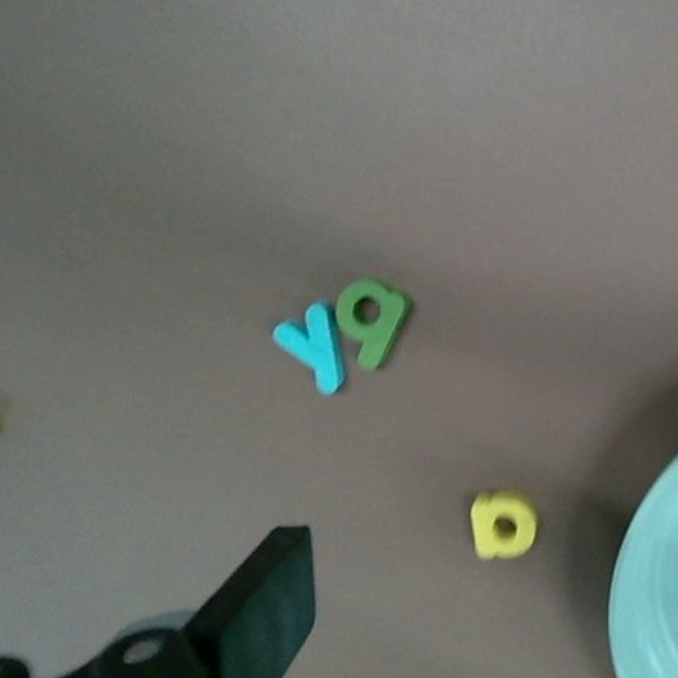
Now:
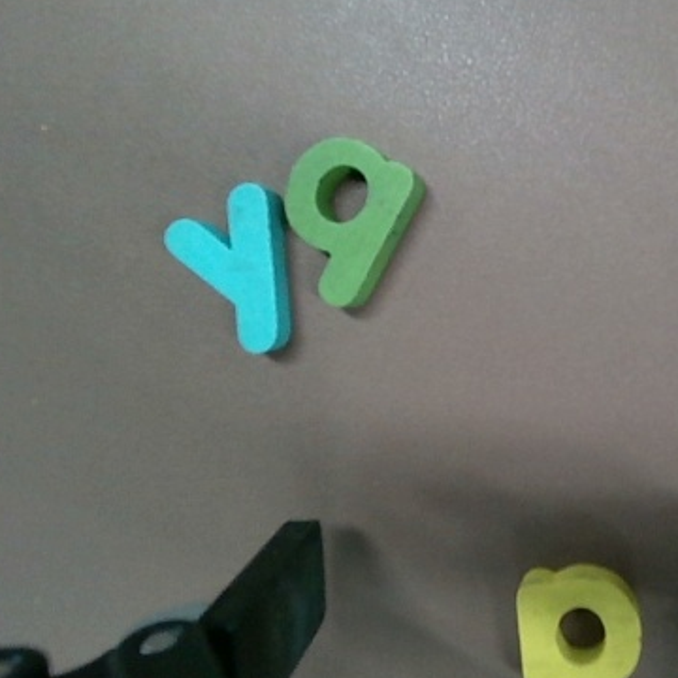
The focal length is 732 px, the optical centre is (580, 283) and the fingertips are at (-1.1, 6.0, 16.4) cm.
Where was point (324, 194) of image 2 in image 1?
[357, 311]
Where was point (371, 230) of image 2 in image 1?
[384, 330]
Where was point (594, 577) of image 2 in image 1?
[511, 497]
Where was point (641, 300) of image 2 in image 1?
[537, 355]
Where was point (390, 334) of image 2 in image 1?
[397, 379]
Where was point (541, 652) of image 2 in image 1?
[484, 536]
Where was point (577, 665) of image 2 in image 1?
[503, 543]
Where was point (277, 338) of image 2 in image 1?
[338, 385]
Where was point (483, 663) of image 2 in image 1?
[456, 543]
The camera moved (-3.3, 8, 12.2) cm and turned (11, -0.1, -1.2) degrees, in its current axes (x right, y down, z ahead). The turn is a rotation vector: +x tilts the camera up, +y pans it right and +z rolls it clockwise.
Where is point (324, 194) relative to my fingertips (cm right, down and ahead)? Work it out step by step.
In image 1: (357, 311)
Lens distortion: small
Corrected for the turn = (357, 311) rotated by (-11, 0.1, 1.2) degrees = (351, 450)
Parallax in y = 450 - 194 = 256 px
Pixels from centre = 450 - 283 = 167 px
Depth = (focal length * move down - pixels from centre * move ahead) / parallax = (732 * 8 - 167 * 12.2) / 256 = (5856 - 2037.4) / 256 = 3818.6 / 256 = 14.9 cm
Right of the camera = (x - centre x) * depth / focal length = (324 - 580) * 14.9 / 732 = -5.2 cm
Down from the camera = (y - centre y) * depth / focal length = (194 - 283) * 14.9 / 732 = -1.8 cm
From the fingertips = (right, down, depth) - fingertips = (-5.2, -1.8, 14.9) - (-1.1, 6.0, 16.4) = (-4.1, -7.8, -1.5) cm
Between the fingers? no
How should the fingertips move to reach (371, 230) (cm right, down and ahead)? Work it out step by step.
In image 1: (384, 330)
Lens distortion: small
Corrected for the turn = (384, 330) rotated by (-11, 0.1, 1.2) degrees = (377, 470)
Parallax in y = 470 - 230 = 240 px
Pixels from centre = 470 - 283 = 187 px
Depth = (focal length * move down - pixels from centre * move ahead) / parallax = (732 * 8 - 187 * 12.2) / 240 = (5856 - 2281.4) / 240 = 3574.6 / 240 = 14.9 cm
Right of the camera = (x - centre x) * depth / focal length = (371 - 580) * 14.9 / 732 = -4.3 cm
Down from the camera = (y - centre y) * depth / focal length = (230 - 283) * 14.9 / 732 = -1.1 cm
From the fingertips = (right, down, depth) - fingertips = (-4.3, -1.1, 14.9) - (-1.1, 6.0, 16.4) = (-3.2, -7.1, -1.5) cm
Between the fingers? no
